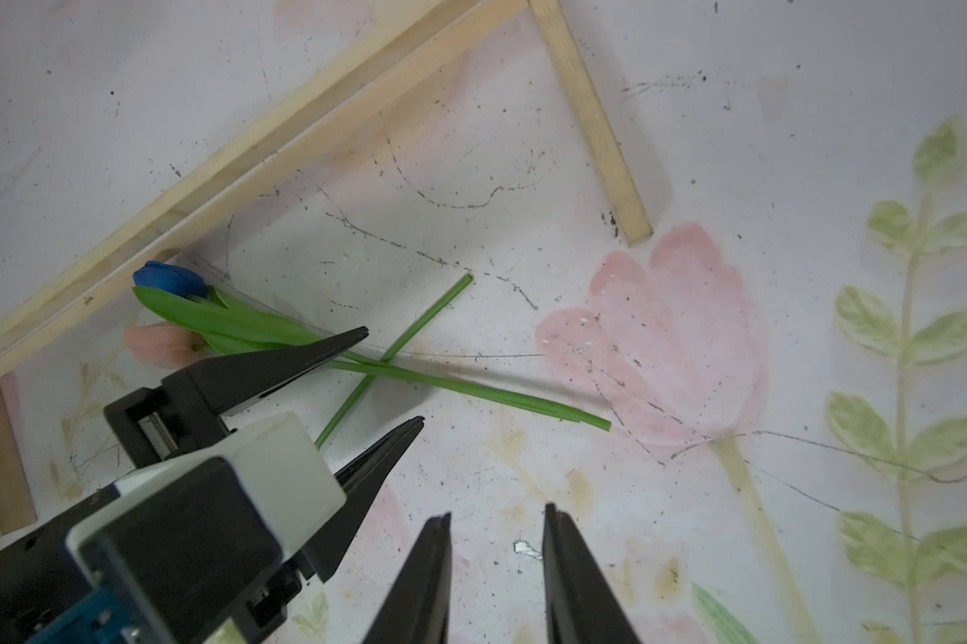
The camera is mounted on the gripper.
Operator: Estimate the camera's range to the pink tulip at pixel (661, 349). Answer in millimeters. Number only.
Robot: 207
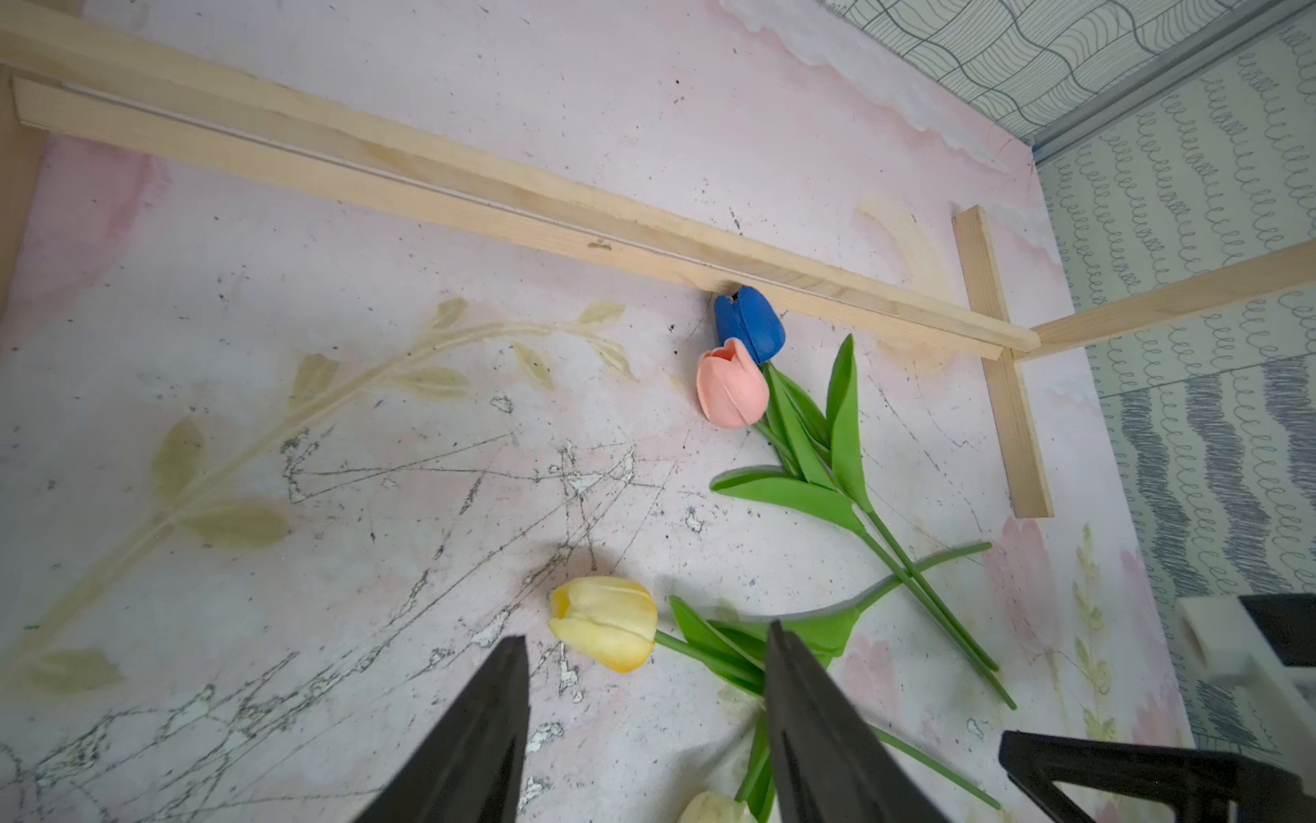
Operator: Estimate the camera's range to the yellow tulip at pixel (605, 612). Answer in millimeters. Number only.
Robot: 179
